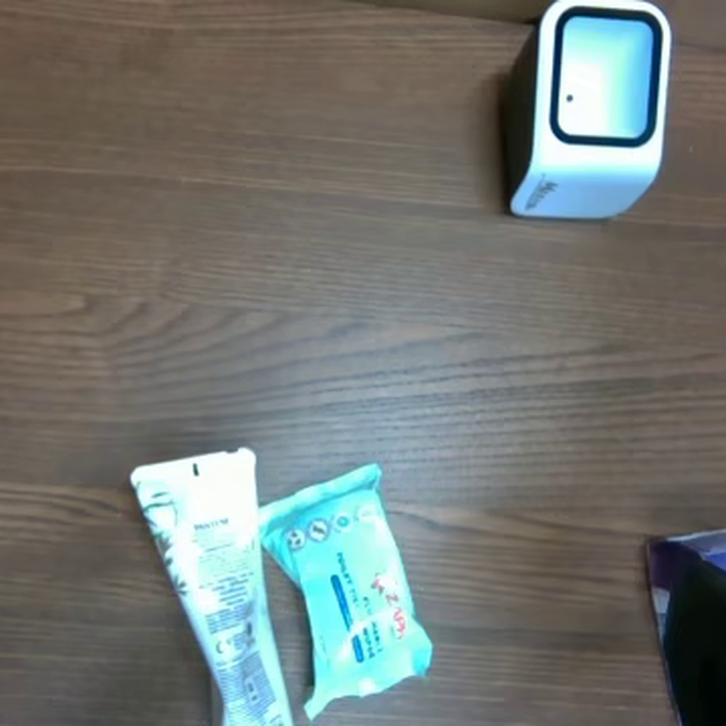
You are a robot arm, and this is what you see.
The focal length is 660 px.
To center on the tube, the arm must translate left.
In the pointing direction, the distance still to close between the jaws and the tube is 24.0 cm.
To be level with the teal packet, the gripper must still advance 23.4 cm.
